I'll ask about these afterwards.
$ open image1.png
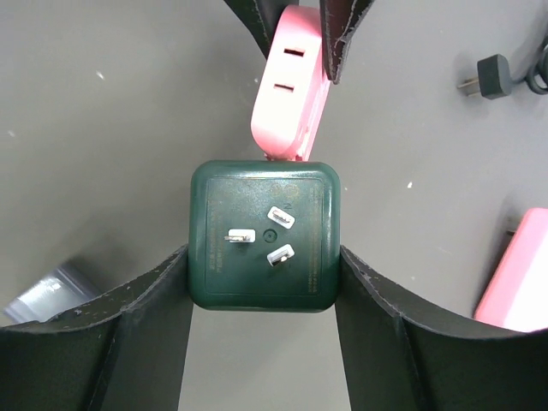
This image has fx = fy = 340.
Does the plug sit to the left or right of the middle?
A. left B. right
B
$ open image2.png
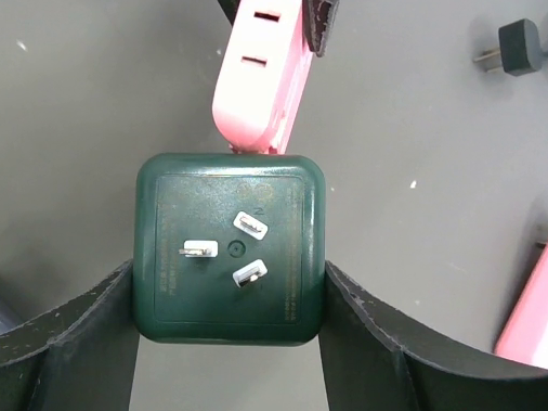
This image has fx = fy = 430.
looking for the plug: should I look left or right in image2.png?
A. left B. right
B
